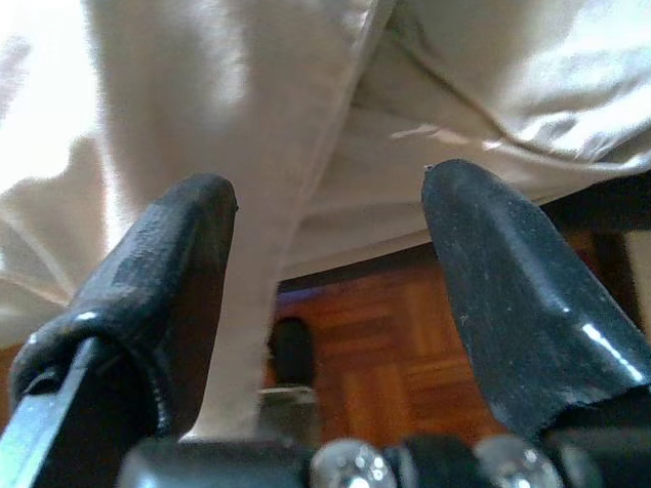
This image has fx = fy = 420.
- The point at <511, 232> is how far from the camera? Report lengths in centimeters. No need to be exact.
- 6 cm
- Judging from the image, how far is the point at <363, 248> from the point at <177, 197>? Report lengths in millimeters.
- 153 mm
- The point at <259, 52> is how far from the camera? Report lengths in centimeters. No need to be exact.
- 12 cm
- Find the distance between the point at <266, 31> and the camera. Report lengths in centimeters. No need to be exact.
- 12 cm
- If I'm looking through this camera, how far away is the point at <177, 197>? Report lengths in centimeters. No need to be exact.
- 8 cm
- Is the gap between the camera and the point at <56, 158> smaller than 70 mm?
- No
